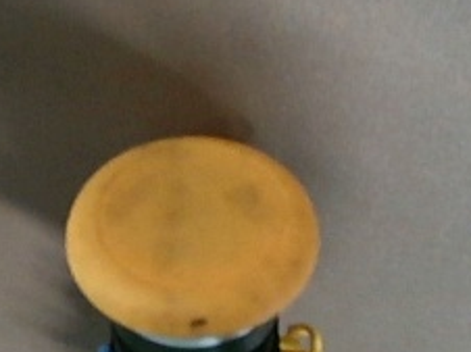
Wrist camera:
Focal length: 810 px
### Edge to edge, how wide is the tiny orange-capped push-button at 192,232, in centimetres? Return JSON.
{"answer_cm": 4}

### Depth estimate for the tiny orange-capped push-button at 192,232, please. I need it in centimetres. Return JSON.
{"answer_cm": 12}

